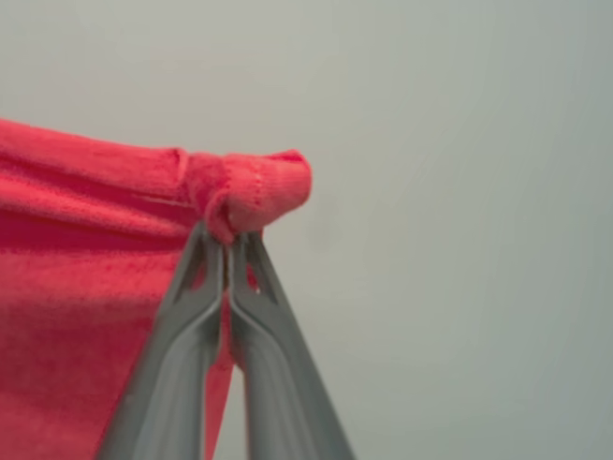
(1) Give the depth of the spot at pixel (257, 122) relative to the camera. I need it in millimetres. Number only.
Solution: 343
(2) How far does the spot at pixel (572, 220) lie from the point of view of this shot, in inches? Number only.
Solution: 14.8
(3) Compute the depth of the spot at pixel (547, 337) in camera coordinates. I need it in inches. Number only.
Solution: 16.6
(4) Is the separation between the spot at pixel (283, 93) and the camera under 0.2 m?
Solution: No.
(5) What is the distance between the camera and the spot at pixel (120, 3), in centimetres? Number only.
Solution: 33.4
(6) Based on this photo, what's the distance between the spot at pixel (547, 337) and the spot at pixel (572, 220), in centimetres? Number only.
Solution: 10.4
